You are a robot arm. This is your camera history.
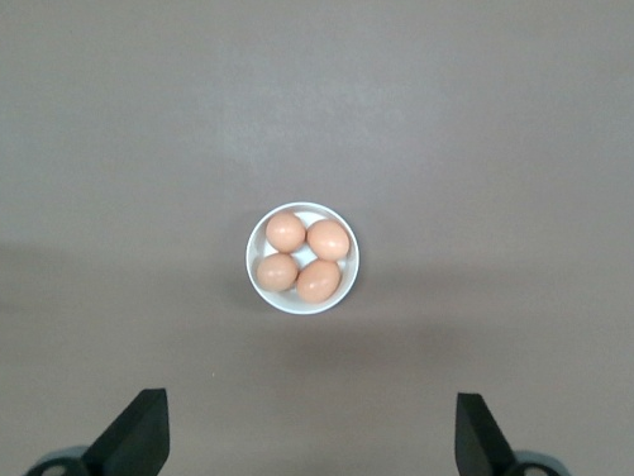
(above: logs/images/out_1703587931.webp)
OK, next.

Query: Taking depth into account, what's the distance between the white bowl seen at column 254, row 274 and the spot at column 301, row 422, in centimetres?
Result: 19.7 centimeters
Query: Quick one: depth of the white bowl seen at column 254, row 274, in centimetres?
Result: 53.0 centimeters
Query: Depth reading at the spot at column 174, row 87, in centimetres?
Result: 55.0 centimeters
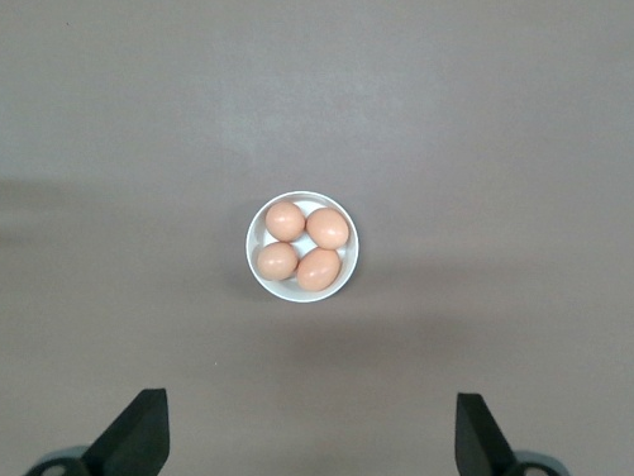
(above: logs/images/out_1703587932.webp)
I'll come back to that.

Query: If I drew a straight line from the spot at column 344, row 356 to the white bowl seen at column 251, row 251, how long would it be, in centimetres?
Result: 17.2 centimeters
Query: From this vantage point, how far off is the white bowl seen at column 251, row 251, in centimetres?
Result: 52.8 centimeters
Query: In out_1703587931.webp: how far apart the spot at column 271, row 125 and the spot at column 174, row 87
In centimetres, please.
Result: 11.6 centimeters
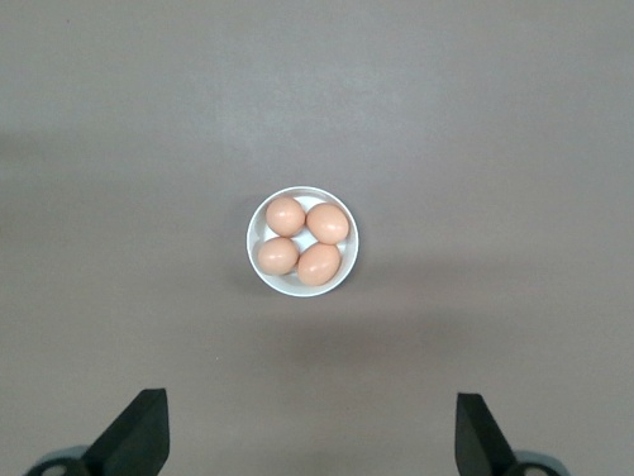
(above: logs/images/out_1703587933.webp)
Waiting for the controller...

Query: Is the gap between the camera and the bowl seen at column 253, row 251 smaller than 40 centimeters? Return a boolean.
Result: false
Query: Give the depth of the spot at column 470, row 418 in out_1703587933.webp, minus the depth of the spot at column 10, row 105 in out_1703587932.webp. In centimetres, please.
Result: -43.4 centimeters
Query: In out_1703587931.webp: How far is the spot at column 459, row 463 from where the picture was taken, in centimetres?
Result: 14.1 centimeters
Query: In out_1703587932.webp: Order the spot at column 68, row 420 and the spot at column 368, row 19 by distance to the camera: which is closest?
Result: the spot at column 368, row 19
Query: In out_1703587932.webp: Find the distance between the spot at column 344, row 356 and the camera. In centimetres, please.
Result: 58.4 centimeters
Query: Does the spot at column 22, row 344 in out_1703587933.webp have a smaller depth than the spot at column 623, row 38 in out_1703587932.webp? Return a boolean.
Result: false
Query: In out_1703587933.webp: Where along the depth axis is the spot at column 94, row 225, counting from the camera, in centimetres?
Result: 58.1 centimeters
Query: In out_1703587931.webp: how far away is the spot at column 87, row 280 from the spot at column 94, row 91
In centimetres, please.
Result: 21.4 centimeters
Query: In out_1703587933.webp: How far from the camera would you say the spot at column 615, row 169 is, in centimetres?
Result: 54.2 centimeters
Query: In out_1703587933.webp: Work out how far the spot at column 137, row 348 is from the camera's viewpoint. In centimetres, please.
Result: 60.0 centimeters
